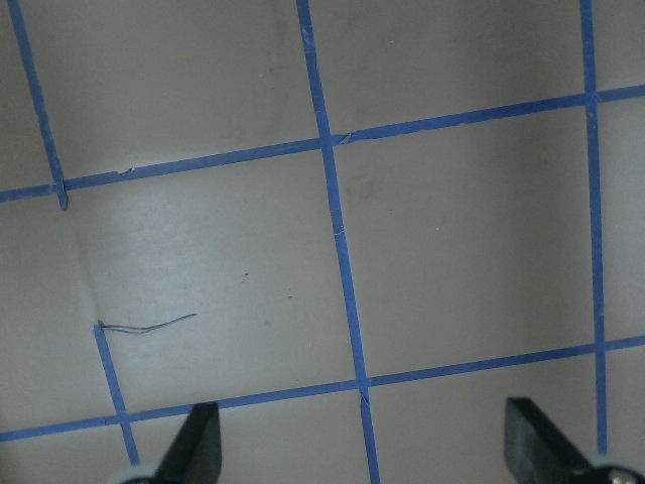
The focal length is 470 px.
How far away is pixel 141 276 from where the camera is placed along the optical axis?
447 millimetres

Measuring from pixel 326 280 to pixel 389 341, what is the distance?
0.09 meters

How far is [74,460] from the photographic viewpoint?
1.603ft

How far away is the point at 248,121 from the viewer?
1.369ft

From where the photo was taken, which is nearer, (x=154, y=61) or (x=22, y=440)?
(x=154, y=61)

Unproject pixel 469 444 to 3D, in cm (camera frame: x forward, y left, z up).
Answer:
(48.7, -15.0, -21.0)

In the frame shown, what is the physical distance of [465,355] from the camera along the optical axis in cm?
46.7

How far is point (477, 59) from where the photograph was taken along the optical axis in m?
0.41

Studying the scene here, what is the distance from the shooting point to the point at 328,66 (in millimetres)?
408

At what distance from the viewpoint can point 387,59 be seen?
0.41 meters

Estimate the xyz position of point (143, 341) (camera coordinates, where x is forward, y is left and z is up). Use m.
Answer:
(0.461, 0.178, -0.098)

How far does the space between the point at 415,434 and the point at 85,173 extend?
1.348 feet

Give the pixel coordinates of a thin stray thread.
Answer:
(152, 328)

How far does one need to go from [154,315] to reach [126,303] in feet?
0.10

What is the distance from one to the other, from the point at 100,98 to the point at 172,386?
0.28 meters

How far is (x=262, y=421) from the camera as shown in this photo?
1.576ft

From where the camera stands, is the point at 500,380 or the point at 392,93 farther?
the point at 500,380

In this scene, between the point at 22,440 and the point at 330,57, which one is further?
the point at 22,440
